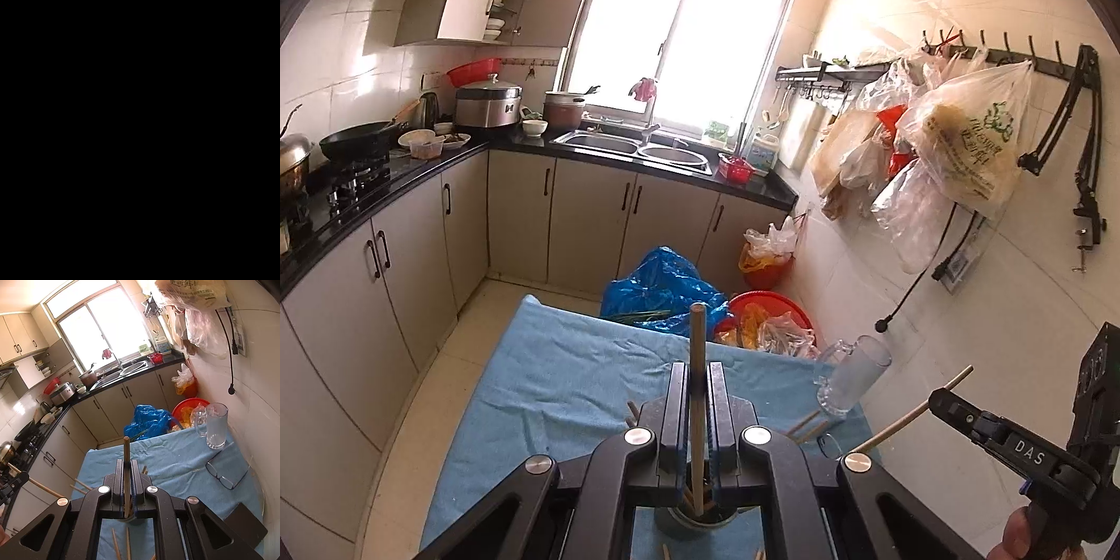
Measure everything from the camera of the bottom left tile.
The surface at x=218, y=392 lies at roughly 71.1 cm from the camera.
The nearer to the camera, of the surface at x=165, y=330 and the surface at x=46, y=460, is the surface at x=46, y=460.
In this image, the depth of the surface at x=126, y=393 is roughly 142.9 cm.
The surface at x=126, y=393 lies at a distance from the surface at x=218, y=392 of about 96.8 cm.
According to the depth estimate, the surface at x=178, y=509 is 6.1 cm from the camera.
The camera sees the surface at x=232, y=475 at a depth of 32.0 cm.
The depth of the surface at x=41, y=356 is 148.5 cm.
